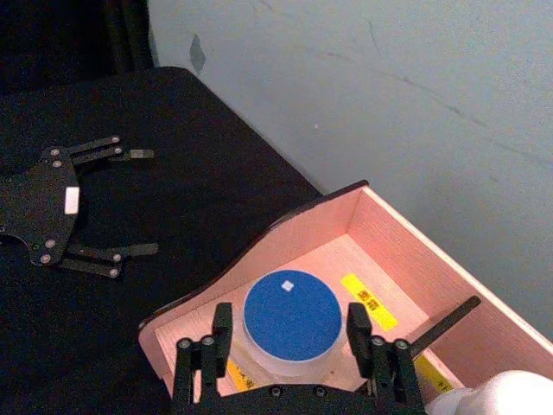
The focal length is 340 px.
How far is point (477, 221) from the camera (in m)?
0.291
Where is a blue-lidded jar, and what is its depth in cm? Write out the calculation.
Position in the image: (290, 317)
Edges: (292, 270), (292, 376)
Size in the image = 376 - 270 = 106 px
True size ≈ 5.4 cm
Depth = focal length * true size / size in the image = 340 * 5.4 / 106 = 17.3 cm
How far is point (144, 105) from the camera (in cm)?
58.1
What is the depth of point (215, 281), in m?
0.231
